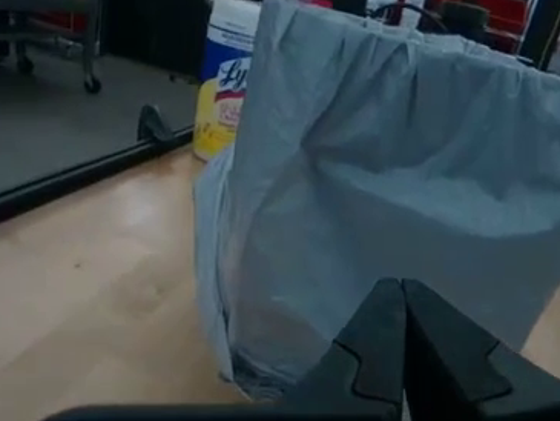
Question: Tell me how far into the scene the spot at (x=161, y=312) sits, measured from the camera.
Answer: 39.7 centimeters

Question: Distance of the spot at (x=49, y=318) relative to the spot at (x=161, y=312)?
Answer: 7.4 centimeters

Question: In this picture, how far from the camera is the spot at (x=327, y=77)?
Answer: 20.6 centimeters

Question: What depth would a depth sensor at the camera report for the spot at (x=148, y=63)?
Answer: 494.4 centimeters

Question: Estimate how far from the lens the spot at (x=365, y=100) is.
Answer: 20.8 centimeters

Question: Pick the farther one: the spot at (x=52, y=146) or the spot at (x=32, y=337).
Answer: the spot at (x=52, y=146)

Question: How far off is the spot at (x=327, y=77) from the spot at (x=365, y=100)?
Answer: 1.9 centimeters

Question: From this vantage point, how far off is the spot at (x=49, y=318)?
Answer: 37.3 centimeters

